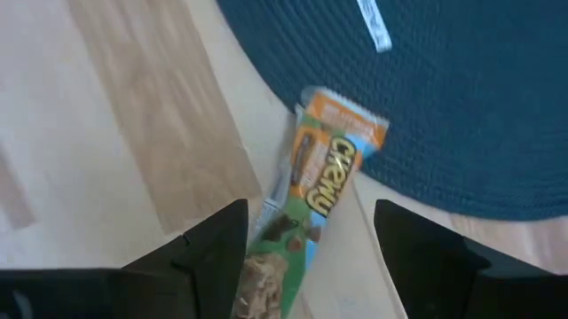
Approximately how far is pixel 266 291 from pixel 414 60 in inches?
5.13

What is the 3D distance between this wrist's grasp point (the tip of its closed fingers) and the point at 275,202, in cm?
2.2

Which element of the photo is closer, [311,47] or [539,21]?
[311,47]

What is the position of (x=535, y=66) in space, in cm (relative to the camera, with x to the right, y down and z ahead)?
(14.0, -5.4, 16.1)

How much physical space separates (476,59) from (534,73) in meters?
0.039

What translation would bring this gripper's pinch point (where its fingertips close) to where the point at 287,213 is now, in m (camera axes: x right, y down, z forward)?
(-0.010, 0.003, 0.009)

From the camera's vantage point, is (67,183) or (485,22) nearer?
(67,183)

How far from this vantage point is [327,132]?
124 mm

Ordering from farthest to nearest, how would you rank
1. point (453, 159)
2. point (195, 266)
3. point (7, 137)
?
point (453, 159), point (7, 137), point (195, 266)

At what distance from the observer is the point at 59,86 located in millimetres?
117

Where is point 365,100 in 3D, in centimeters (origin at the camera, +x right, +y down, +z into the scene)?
(3.9, -3.0, 14.1)

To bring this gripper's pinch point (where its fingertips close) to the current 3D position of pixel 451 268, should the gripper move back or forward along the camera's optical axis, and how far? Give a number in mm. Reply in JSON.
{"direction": "back", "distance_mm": 45}

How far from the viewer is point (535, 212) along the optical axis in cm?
16.1

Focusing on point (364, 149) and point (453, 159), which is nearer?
point (364, 149)

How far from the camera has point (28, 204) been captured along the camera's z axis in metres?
0.115

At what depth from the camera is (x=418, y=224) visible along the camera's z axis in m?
0.082

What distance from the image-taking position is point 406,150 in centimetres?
14.6

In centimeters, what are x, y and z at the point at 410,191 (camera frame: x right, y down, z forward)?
(6.3, 1.5, 14.6)

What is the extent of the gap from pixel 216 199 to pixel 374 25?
0.114 meters

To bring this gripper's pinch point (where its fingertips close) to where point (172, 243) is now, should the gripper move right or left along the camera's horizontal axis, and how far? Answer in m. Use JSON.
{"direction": "left", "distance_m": 0.038}

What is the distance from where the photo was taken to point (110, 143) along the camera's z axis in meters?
0.121

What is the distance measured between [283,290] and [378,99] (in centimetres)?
9.9

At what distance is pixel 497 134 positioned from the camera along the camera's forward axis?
15.6cm

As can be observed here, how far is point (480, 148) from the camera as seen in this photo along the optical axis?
0.154m

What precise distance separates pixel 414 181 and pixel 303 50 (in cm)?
8.5

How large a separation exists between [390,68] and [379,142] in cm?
4.1

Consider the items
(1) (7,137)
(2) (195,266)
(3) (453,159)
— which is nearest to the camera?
(2) (195,266)
